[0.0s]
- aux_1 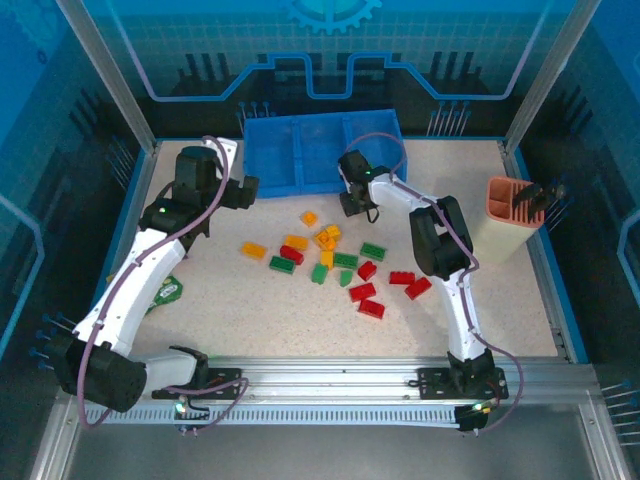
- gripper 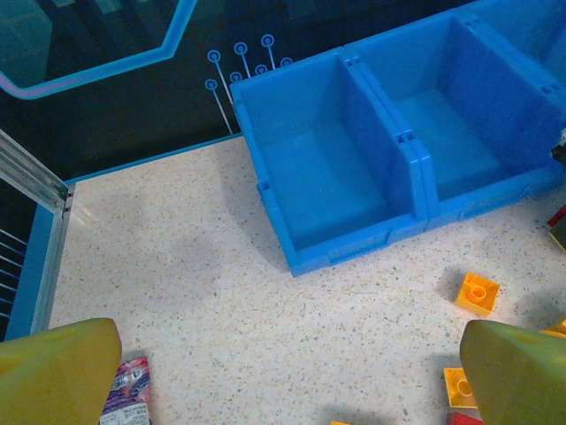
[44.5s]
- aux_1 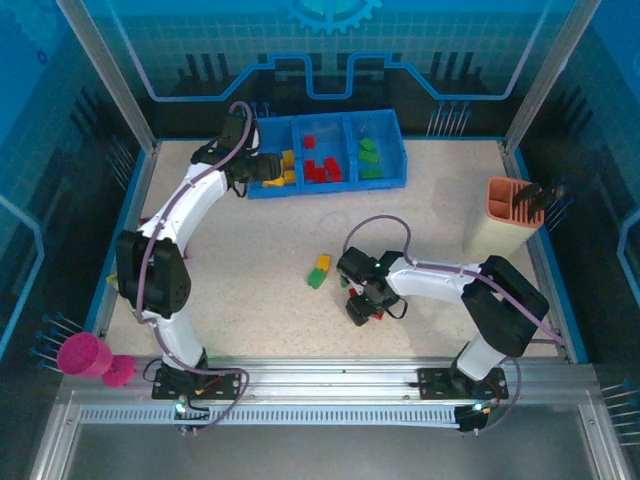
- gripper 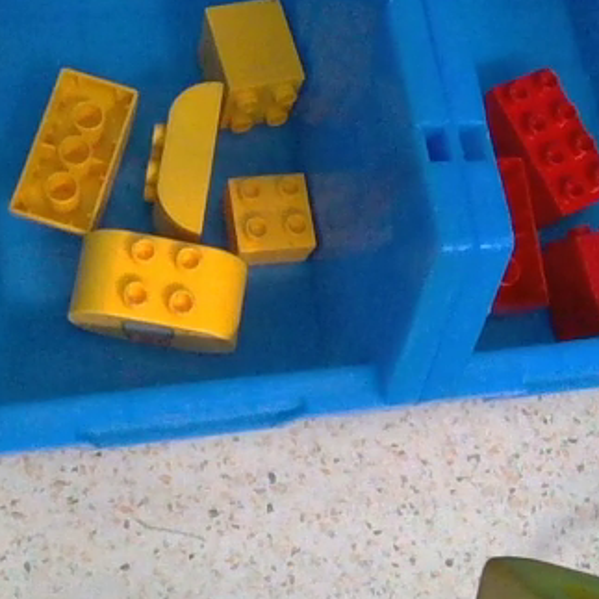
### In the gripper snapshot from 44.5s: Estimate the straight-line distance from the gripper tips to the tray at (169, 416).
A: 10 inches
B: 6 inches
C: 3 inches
B: 6 inches

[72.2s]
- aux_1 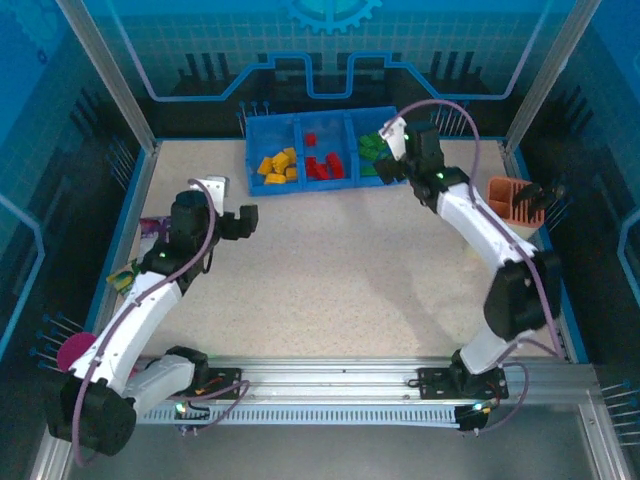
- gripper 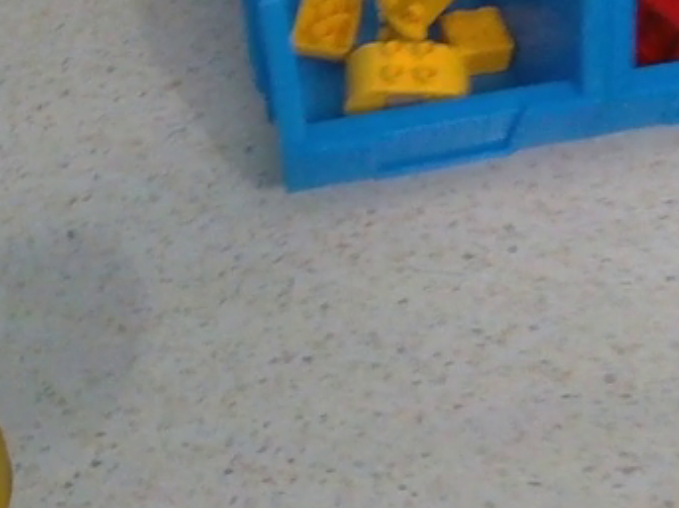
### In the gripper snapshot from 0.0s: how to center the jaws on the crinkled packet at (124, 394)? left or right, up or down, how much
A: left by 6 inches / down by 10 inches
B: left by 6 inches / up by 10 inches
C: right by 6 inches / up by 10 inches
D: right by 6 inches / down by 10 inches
A: left by 6 inches / down by 10 inches

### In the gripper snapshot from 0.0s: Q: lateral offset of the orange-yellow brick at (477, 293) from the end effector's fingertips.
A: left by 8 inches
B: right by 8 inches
B: right by 8 inches

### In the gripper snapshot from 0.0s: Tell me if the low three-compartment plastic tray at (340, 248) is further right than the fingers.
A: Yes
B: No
A: Yes

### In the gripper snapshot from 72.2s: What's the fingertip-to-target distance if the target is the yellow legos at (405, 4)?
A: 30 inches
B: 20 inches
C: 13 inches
C: 13 inches

